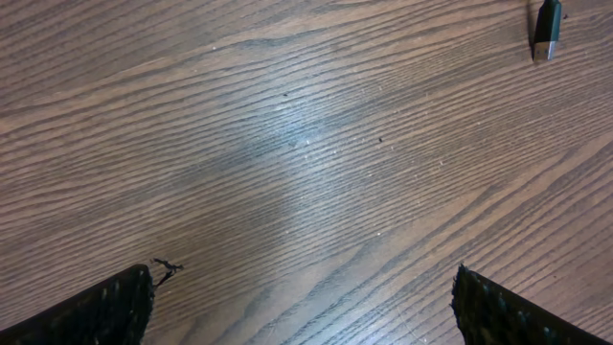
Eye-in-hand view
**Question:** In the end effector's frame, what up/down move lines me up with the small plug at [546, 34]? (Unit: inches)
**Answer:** Move 2.5 inches up.

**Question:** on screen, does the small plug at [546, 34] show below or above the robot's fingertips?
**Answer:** The small plug at [546, 34] appears above the robot's fingertips in the camera image.

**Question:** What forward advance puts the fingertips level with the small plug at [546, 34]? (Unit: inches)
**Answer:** 7.0 inches more.

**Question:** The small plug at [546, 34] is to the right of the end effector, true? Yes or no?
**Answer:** Yes

